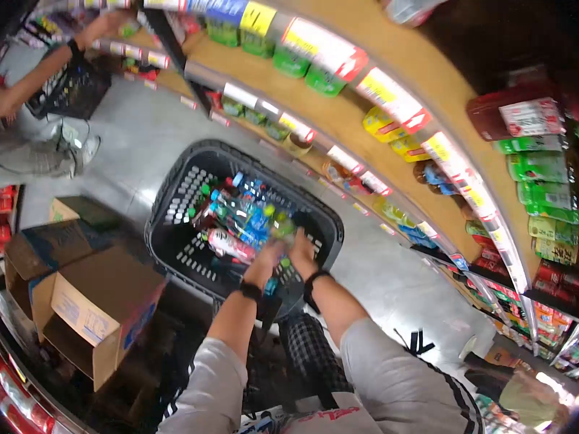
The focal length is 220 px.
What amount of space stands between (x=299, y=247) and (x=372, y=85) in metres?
0.417

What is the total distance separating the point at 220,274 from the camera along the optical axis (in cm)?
68.1

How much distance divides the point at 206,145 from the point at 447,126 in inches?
20.84

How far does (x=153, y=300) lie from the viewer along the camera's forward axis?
2.152 feet

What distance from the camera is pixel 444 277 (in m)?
1.054

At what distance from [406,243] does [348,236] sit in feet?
1.036

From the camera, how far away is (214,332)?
0.286 metres

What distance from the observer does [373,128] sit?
49.0cm

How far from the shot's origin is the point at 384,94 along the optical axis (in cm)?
22.7

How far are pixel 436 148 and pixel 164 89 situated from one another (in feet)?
3.580

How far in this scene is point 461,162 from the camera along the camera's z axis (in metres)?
0.246

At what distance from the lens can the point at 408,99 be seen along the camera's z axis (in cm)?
21.6

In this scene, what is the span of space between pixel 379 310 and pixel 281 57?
1.315m

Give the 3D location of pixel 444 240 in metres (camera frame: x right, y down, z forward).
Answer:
(0.518, 0.073, 0.609)

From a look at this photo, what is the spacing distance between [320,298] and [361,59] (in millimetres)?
402

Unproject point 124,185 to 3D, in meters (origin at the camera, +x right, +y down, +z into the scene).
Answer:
(-0.821, -0.169, 0.884)

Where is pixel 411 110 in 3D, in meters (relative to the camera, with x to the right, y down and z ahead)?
(0.154, -0.136, 0.228)

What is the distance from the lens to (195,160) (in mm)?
544
